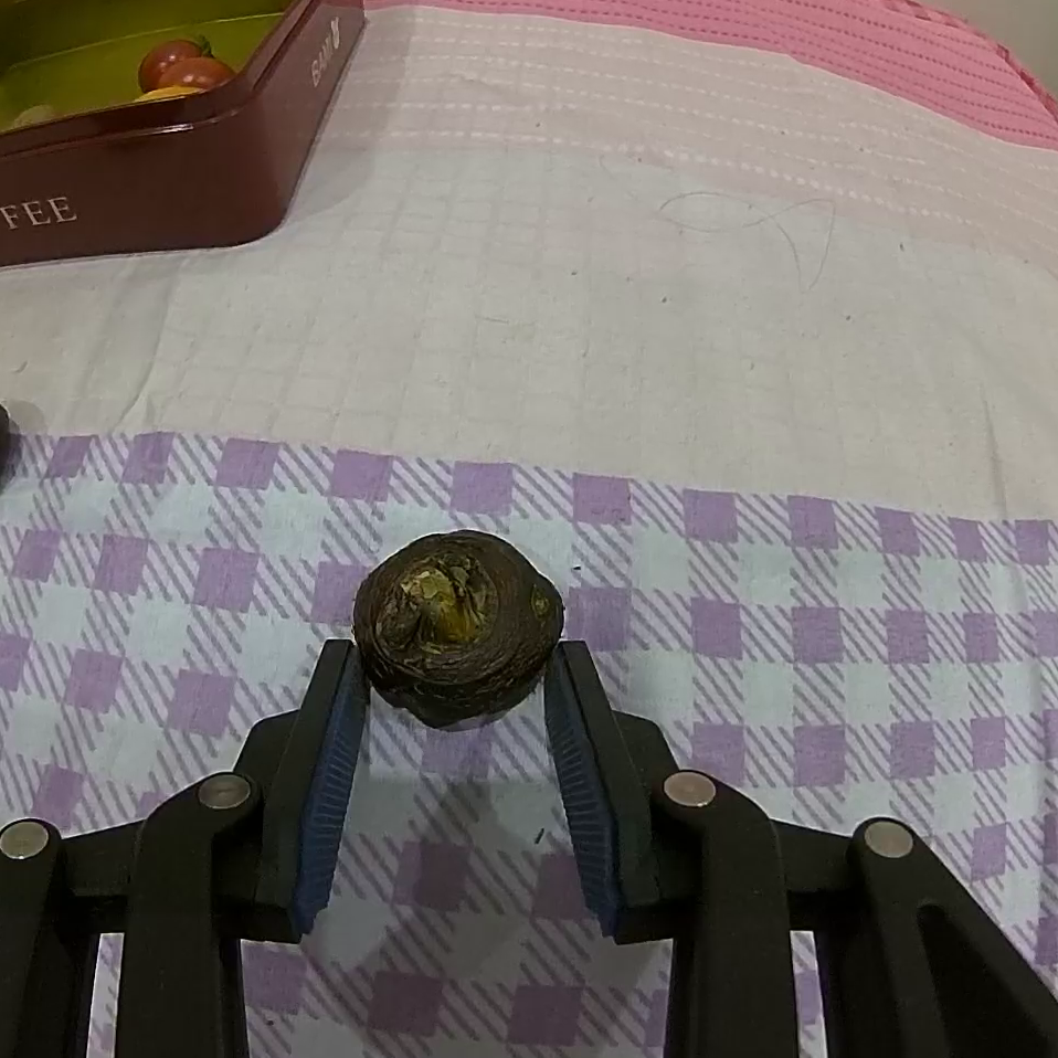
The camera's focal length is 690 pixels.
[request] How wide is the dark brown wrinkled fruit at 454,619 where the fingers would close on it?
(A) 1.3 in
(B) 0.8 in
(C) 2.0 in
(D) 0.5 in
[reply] A
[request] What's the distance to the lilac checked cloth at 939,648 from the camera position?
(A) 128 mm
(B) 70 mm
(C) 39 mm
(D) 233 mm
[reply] A
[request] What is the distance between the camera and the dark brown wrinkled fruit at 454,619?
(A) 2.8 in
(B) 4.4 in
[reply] B
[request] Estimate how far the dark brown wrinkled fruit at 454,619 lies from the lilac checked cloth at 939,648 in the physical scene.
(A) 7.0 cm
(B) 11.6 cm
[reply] B
